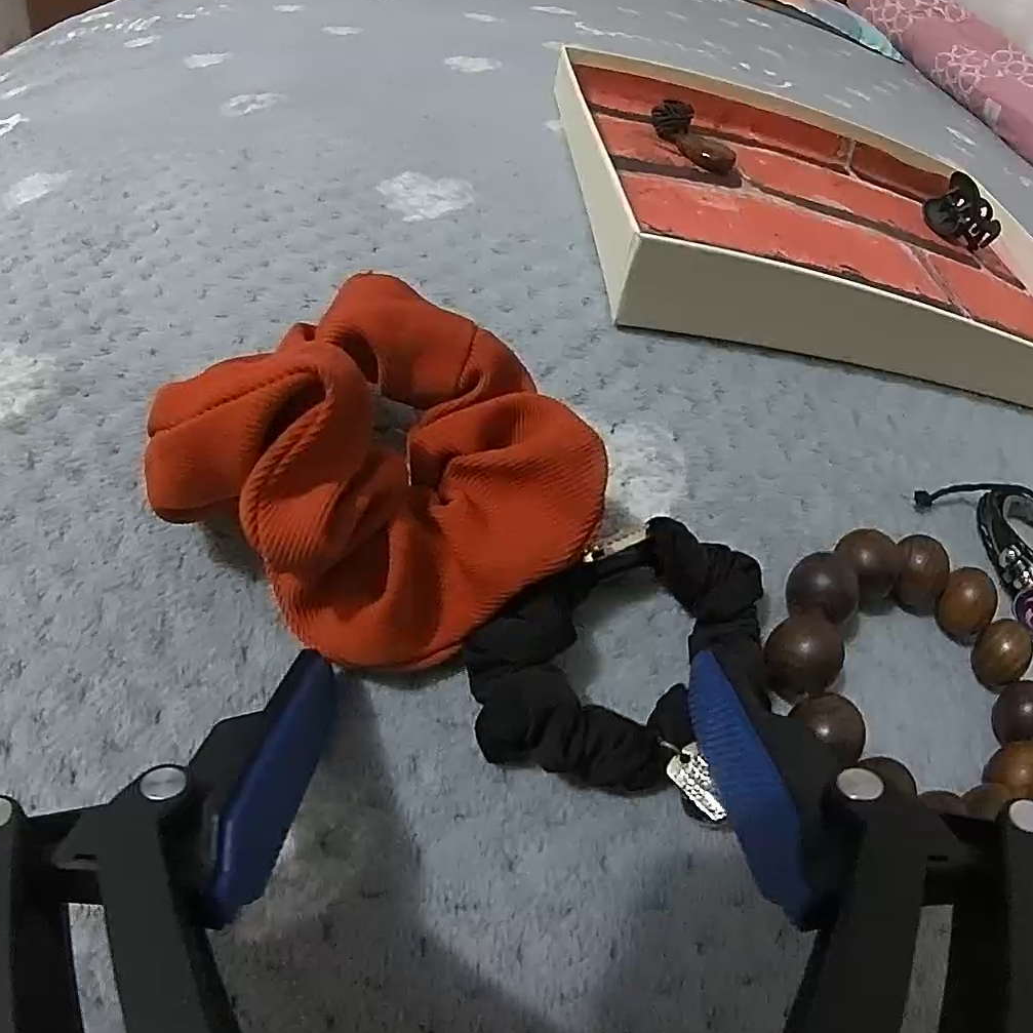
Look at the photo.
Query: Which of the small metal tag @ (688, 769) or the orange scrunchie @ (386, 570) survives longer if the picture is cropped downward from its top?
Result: the small metal tag
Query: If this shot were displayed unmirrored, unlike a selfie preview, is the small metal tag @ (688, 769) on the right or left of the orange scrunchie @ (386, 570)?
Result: right
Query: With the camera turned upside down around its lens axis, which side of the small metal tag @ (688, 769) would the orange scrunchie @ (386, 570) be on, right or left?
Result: right
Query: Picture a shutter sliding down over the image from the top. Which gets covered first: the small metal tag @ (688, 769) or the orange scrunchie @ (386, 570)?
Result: the orange scrunchie
